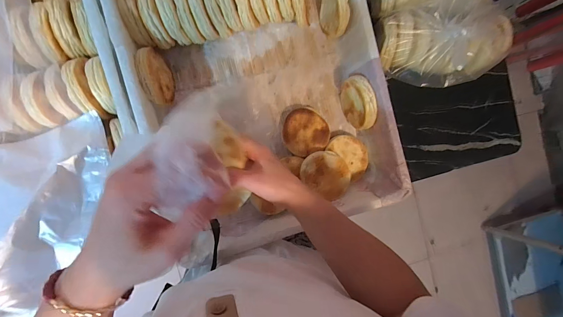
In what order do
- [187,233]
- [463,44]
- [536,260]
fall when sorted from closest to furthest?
[187,233] → [463,44] → [536,260]

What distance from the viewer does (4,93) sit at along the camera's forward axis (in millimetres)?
394

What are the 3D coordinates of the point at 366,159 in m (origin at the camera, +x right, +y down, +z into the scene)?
(0.172, 0.002, 0.550)

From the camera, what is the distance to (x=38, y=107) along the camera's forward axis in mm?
406

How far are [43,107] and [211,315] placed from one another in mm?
401

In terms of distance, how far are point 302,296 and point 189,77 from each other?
435mm

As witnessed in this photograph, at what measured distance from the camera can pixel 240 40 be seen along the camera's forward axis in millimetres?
541

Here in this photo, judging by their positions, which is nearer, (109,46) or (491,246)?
(109,46)

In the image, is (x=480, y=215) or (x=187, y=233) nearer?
(x=187, y=233)

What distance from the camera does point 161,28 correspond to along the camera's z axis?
0.445m

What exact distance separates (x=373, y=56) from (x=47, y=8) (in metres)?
0.509

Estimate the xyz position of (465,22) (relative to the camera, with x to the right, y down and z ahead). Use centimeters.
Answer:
(34.1, -25.3, 50.4)

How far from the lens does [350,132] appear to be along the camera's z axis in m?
0.573

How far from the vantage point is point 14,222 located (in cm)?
36.2

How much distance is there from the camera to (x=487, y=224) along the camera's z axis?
1447 mm

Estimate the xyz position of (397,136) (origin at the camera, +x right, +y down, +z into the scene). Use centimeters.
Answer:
(20.3, -3.9, 47.7)

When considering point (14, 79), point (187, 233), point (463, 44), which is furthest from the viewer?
point (463, 44)

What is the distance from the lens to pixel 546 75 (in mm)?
1418

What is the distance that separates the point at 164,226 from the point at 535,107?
1.917 meters

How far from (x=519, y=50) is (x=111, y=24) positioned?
1910 millimetres

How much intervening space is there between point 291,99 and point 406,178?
10.48 inches

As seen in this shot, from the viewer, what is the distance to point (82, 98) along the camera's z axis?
0.415 m

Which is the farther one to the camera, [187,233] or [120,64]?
[120,64]
